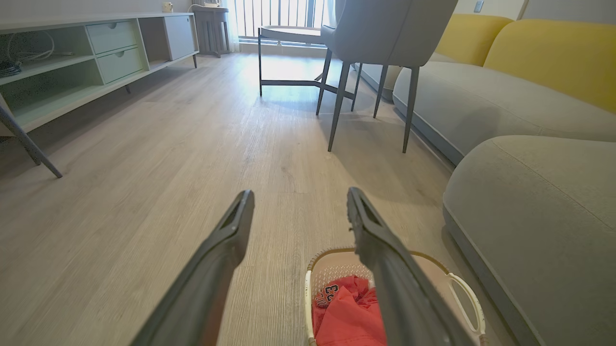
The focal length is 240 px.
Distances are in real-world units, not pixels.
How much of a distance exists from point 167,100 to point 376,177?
1.537 m

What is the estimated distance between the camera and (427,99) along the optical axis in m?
1.322

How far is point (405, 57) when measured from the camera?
3.245ft

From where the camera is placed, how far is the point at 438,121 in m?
1.206

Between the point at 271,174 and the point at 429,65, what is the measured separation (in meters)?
1.218

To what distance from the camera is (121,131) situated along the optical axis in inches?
49.44

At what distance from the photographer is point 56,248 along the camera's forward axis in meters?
0.649

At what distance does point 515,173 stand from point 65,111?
1.741 metres

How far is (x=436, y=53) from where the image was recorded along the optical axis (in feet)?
6.887

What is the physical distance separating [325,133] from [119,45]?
52.81 inches

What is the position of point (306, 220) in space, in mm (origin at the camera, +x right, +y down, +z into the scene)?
(-1, 184, 792)

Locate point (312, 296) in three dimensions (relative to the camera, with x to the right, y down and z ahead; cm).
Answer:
(1.3, 29.4, 52.4)

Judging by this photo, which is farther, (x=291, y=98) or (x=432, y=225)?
(x=291, y=98)

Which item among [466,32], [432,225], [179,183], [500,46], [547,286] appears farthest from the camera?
[466,32]

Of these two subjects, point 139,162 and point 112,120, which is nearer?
point 139,162

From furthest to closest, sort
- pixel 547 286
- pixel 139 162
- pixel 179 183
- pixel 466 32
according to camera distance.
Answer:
pixel 466 32
pixel 139 162
pixel 179 183
pixel 547 286

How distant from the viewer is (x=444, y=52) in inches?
83.65

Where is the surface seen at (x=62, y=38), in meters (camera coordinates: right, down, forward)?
(-1.286, -0.672, 1.169)

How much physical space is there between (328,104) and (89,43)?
4.711 ft

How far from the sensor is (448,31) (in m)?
2.087

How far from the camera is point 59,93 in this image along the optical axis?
1.198 m

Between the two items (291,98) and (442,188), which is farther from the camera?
(291,98)

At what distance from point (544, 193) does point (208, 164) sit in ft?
3.548
